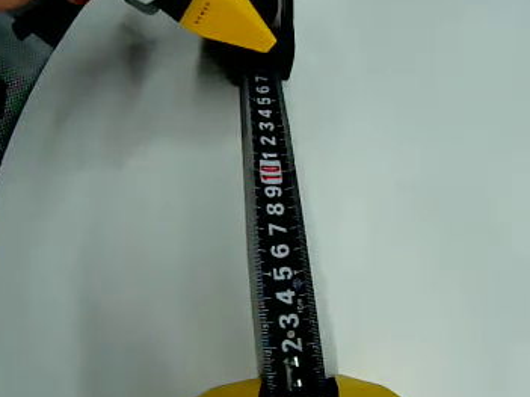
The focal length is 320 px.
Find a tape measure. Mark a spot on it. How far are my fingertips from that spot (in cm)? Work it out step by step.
Where the fingertips would meet: at (309, 365), depth ≈ 12.5 cm
Tape measure: at (286, 314), depth ≈ 11.7 cm
Forward = object depth - fingertip depth = 11.7 - 12.5 = -0.8 cm
Right of the fingertips ≈ -0.9 cm
Down from the fingertips ≈ -2.6 cm
Straight-line distance = sqrt(forward^2 + right^2 + down^2) = sqrt((-0.8)^2 + (-0.9)^2 + (-2.6)^2) = 2.9 cm
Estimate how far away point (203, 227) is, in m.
0.15
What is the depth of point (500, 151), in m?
0.18
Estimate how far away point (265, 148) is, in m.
0.15
